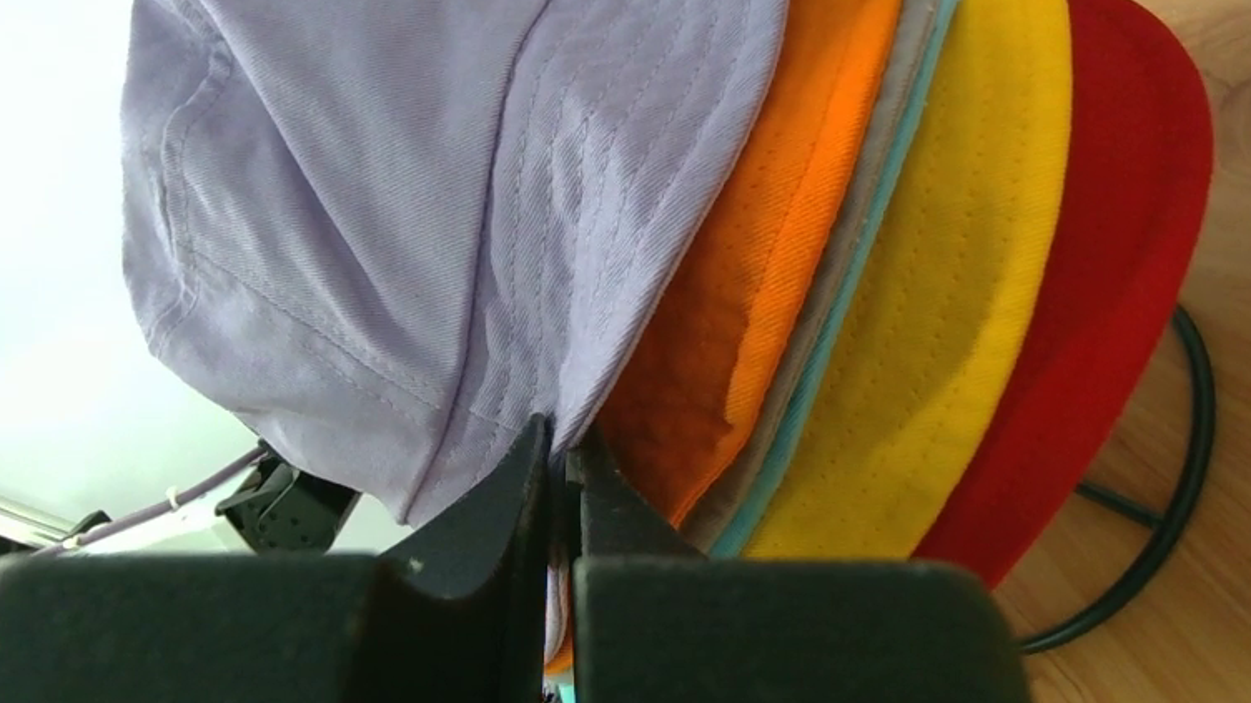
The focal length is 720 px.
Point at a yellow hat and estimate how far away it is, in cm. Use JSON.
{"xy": [944, 303], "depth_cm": 11.6}
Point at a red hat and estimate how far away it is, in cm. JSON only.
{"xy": [1140, 137], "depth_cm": 11.9}
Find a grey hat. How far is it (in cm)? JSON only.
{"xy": [440, 120], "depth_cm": 15.2}
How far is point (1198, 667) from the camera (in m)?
0.172
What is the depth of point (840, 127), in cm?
11.1
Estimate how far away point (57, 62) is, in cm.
68.7
